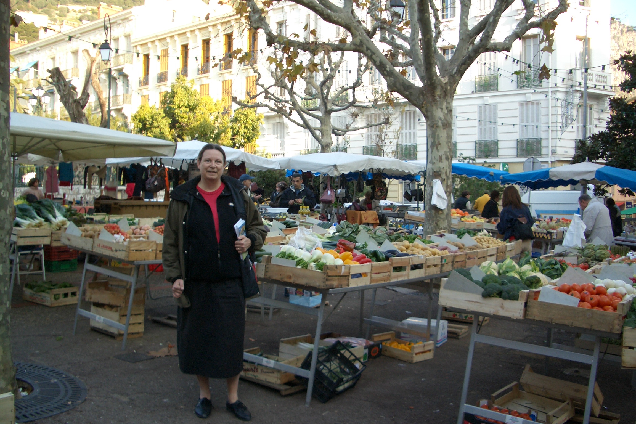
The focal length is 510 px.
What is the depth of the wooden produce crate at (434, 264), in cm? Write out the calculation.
Opposite edges: (432, 256), (432, 274)
Actual size ≈ 18.9 cm
Apparent size = 274 - 256 = 18 px
Depth = focal length · actual size / apparent size = 510 · 18.9 / 18 = 535.5 cm
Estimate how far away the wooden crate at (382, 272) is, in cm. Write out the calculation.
Opposite edges: (380, 261), (380, 282)
Actual size ≈ 18.9 cm
Apparent size = 282 - 261 = 21 px
Depth = focal length · actual size / apparent size = 510 · 18.9 / 21 = 459.0 cm
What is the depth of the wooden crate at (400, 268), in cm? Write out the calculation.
Opposite edges: (399, 257), (399, 280)
Actual size ≈ 22.1 cm
Apparent size = 280 - 257 = 23 px
Depth = focal length · actual size / apparent size = 510 · 22.1 / 23 = 490.0 cm
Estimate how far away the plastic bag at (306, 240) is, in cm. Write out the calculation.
Opposite edges: (295, 233), (321, 246)
Actual size ≈ 29.7 cm
Apparent size = √((321 - 295)² + (246 - 233)²) = 29 px
Depth = focal length · actual size / apparent size = 510 · 29.7 / 29 = 522.3 cm
